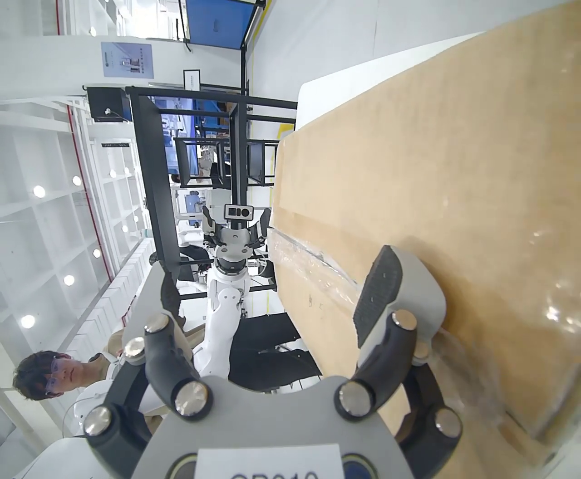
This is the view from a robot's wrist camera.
(1) Tell me how far into the scene point column 83, row 68 sits, measured from the camera.
A. 263 cm B. 548 cm C. 60 cm D. 126 cm
Solution: A.
(2) Between point column 83, row 68 and point column 402, row 294, how far is it?
A. 441 cm B. 216 cm
Solution: A.
(3) For this image, determine the depth of point column 166, row 82.
A. 298 cm B. 645 cm
Solution: A.
